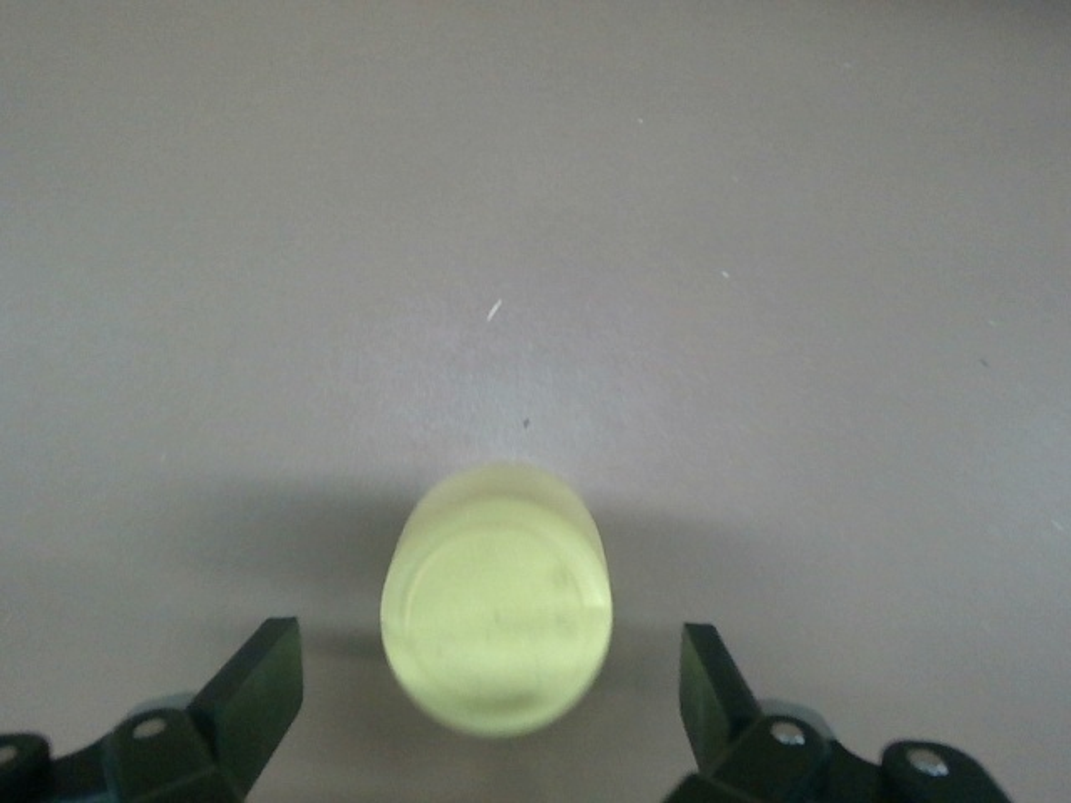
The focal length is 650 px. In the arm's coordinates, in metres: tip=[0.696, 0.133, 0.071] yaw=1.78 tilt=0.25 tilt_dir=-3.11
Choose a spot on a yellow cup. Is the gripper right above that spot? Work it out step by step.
Yellow cup: pixel (497, 596)
Where the gripper would land: (497, 639)
Offset right in the image ~ 0.000 m
Offset up in the image ~ 0.013 m
Image right, in the arm's axes = (cos(yaw), sin(yaw)) = (cos(1.78), sin(1.78)) = (-0.208, 0.978)
Image up, in the arm's axes = (-sin(yaw), cos(yaw)) = (-0.978, -0.208)
Move = offset right * image right + offset up * image up = 0.000 * (-0.208, 0.978) + 0.013 * (-0.978, -0.208) = (-0.013, -0.003) m
Target = tip + move = (0.696, 0.133) + (-0.013, -0.003) = (0.683, 0.130) m
Distance to move = sqrt((-0.013)**2 + (-0.003)**2) = 0.013 m
Lined up (within 0.02 m)? 0.013 < 0.02, so yes
